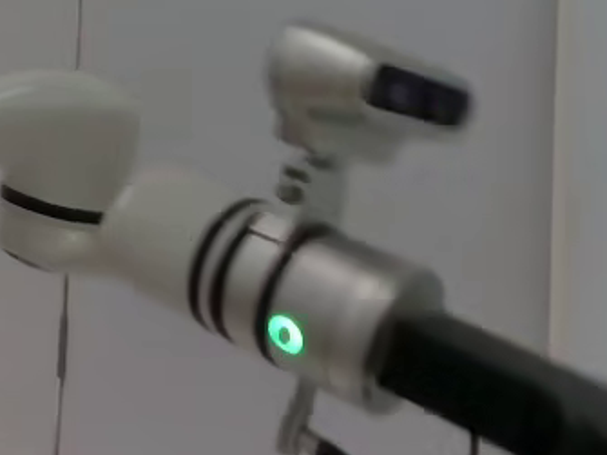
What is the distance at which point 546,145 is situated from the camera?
875mm

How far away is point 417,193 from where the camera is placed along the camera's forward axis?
848 mm

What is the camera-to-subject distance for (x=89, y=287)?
0.781 metres

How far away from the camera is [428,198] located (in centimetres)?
85.0

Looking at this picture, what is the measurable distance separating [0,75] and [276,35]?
0.203 metres

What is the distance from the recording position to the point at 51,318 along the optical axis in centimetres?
77.4

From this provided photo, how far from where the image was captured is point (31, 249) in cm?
51.4

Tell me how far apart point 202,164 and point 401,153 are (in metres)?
0.155

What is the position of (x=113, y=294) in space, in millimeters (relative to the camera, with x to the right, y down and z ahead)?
(-136, 48, 786)

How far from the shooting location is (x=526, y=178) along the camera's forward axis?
34.30 inches

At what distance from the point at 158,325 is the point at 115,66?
19.0 centimetres

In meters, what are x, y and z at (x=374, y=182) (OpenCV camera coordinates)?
(0.054, -0.035, 0.838)

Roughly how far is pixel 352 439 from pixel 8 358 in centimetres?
26.1

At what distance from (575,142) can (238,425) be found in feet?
1.095

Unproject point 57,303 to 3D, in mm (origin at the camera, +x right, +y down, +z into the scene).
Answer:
(-174, 54, 775)

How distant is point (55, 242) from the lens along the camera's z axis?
509 millimetres

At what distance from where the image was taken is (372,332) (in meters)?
0.439

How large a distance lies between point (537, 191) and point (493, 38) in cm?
12.5
